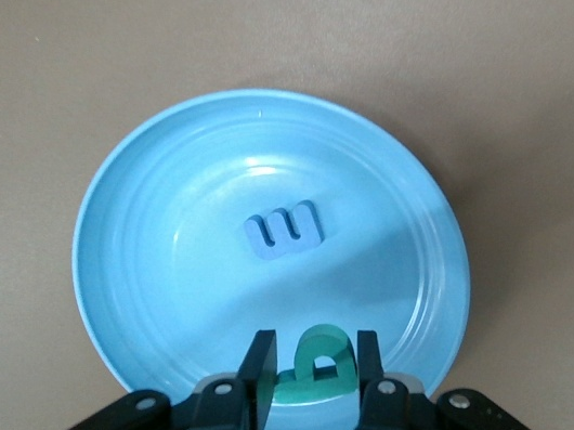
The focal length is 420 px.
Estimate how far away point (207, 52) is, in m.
0.206
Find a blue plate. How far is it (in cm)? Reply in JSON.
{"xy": [178, 279], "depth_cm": 22.9}
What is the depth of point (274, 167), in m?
0.210
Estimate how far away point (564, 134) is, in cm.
20.5
